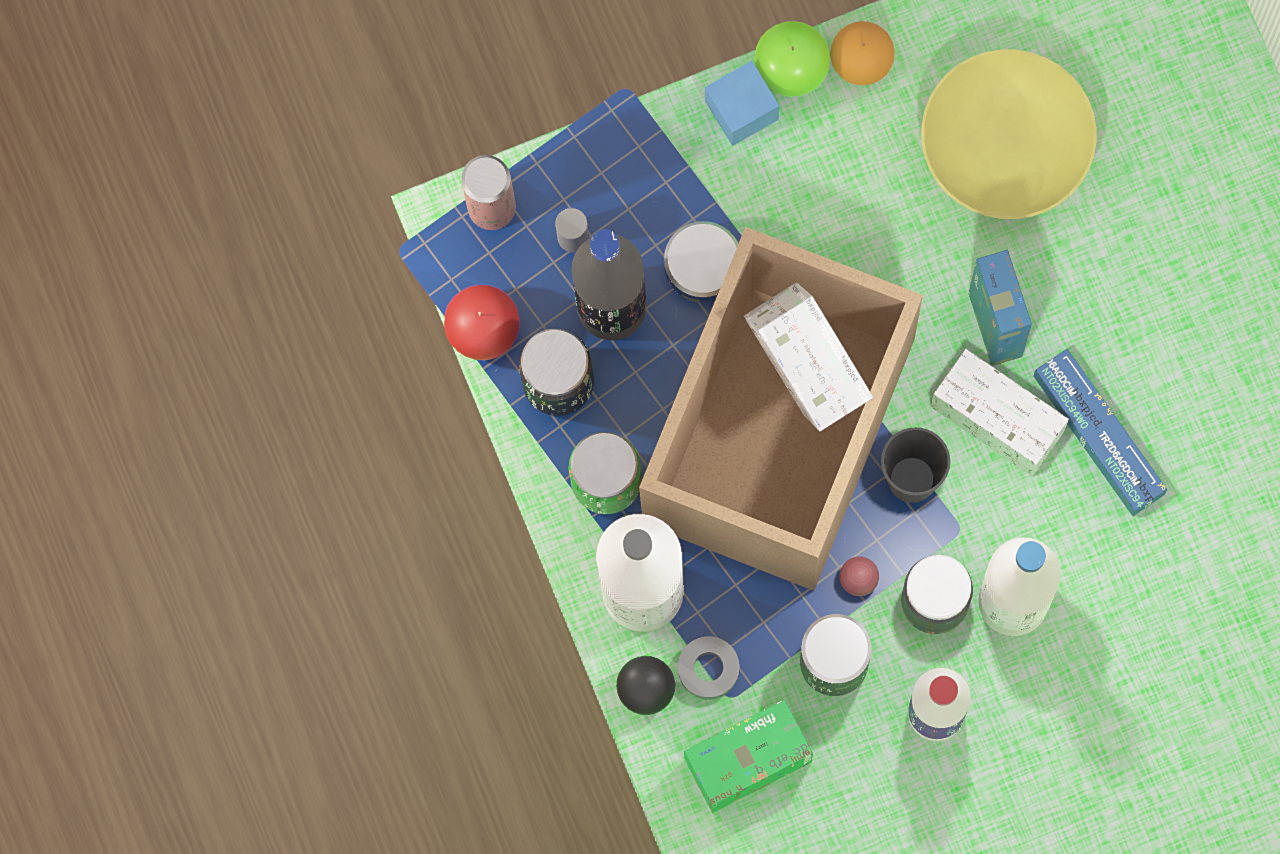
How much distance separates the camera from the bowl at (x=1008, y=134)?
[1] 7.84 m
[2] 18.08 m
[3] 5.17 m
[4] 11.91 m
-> 3
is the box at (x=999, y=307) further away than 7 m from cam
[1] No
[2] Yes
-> 1
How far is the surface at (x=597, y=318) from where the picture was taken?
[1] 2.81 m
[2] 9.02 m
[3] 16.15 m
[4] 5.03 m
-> 4
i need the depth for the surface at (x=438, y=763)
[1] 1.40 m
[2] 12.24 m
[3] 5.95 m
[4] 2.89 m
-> 3
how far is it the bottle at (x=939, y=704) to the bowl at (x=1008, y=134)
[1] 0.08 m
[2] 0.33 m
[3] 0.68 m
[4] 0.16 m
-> 3
